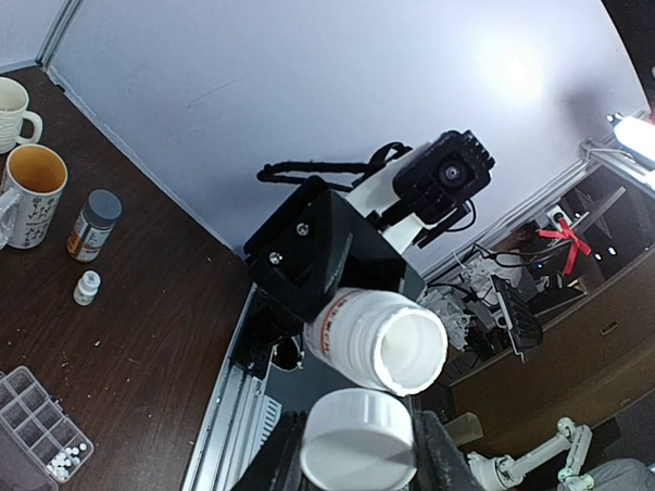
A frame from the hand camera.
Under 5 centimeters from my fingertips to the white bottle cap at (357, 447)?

yes

